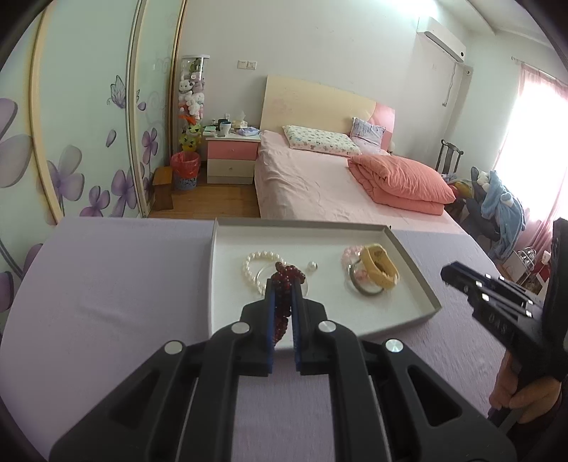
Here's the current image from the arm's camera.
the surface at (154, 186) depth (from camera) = 140.0 cm.
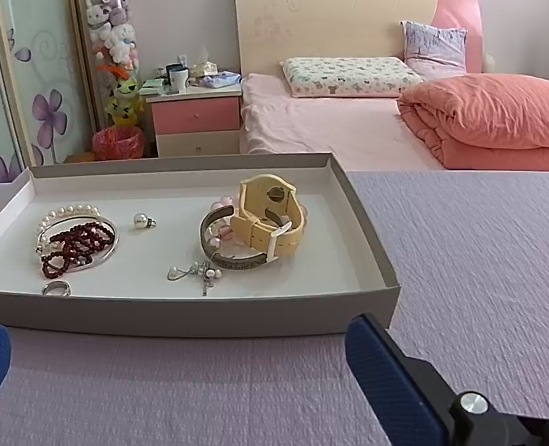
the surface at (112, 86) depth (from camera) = 194.1 cm.
